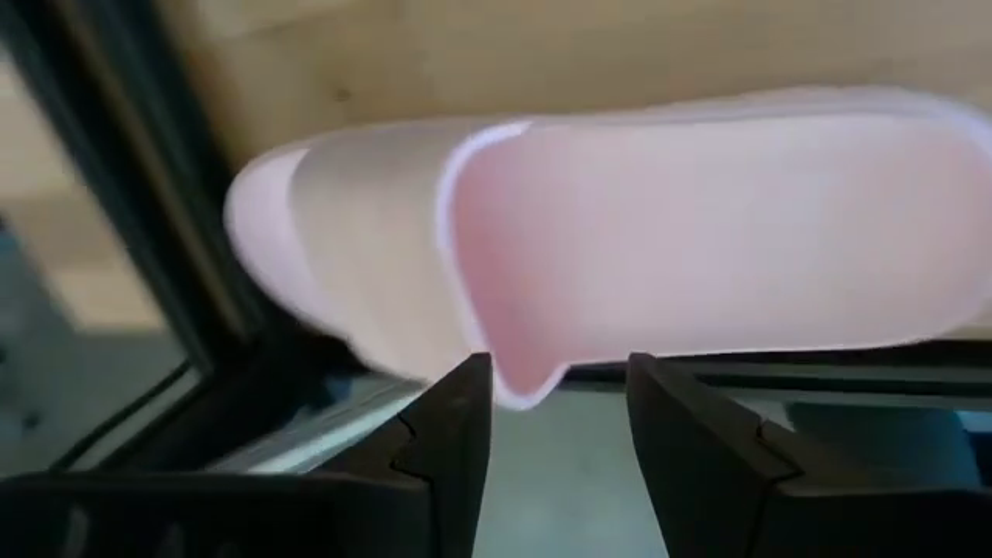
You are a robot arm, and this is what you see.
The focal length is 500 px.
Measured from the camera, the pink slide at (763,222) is 171 millimetres away.
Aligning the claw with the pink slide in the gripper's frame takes 80 millimetres right and 17 millimetres up.
